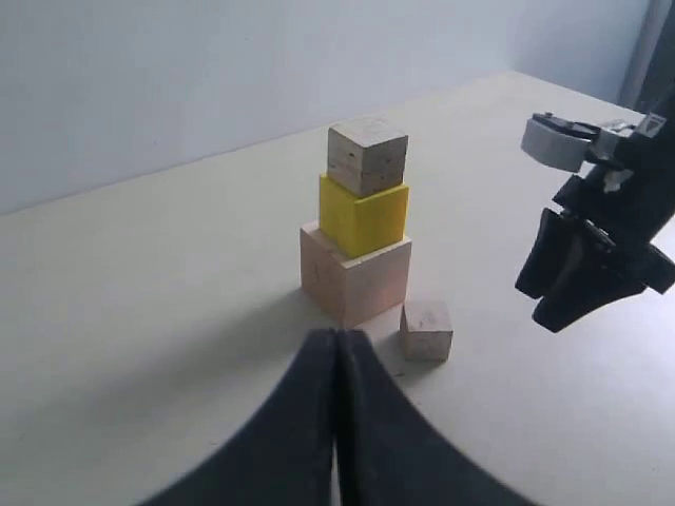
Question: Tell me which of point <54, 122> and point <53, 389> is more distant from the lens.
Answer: point <54, 122>

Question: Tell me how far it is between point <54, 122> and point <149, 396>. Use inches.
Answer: 15.3

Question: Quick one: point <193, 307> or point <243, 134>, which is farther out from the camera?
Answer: point <243, 134>

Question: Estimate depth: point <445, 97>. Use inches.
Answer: 39.8

